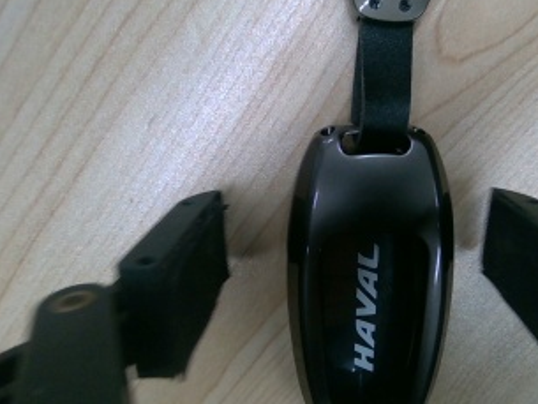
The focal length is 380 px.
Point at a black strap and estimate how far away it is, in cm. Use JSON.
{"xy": [381, 90], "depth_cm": 9.0}
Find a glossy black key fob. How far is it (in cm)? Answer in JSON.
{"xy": [371, 219], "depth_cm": 7.8}
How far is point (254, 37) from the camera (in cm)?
9.6
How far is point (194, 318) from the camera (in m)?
0.07
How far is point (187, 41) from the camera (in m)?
0.10
